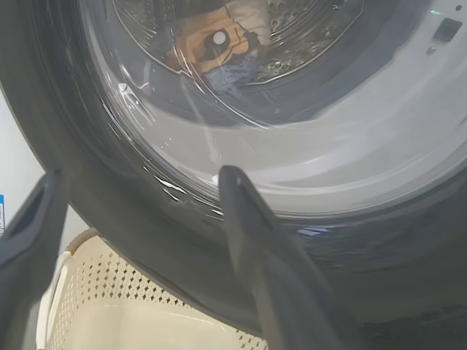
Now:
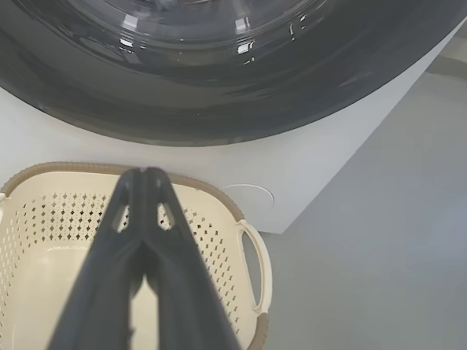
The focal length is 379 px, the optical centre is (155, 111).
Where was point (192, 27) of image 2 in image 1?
[244, 110]
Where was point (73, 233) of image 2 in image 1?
[124, 292]
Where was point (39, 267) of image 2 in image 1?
[91, 324]
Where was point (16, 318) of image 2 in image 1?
out of view
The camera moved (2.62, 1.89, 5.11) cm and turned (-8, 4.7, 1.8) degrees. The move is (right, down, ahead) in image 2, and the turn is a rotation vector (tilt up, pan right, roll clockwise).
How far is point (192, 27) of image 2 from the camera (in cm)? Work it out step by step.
In image 1: (244, 110)
Lens distortion: small
Corrected for the turn = (244, 110) rotated by (8, -4.7, -1.8) degrees = (212, 55)
Parallax in y = 55 − 27 = 28 px
Pixels from centre = 55 − 111 = -56 px
Depth = (focal length × move down − pixels from centre × move ahead) ÷ parallax = (379 × 1.89 − (-56) × 5.11) ÷ 28 = (716.31 − (-286.16)) ÷ 28 = 1002.47 ÷ 28 = 35.8 cm
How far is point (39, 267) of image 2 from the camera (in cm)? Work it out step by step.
In image 1: (91, 324)
Lens distortion: small
Corrected for the turn = (91, 324) rotated by (8, -4.7, -1.8) degrees = (69, 264)
Parallax in x = 69 − 39 = 30 px
Pixels from centre = 69 − 155 = -86 px
Depth = (focal length × move right − pixels from centre × move ahead) ÷ parallax = (379 × 2.62 − (-86) × 5.11) ÷ 30 = (992.98 − (-439.46)) ÷ 30 = 1432.44 ÷ 30 = 47.7 cm
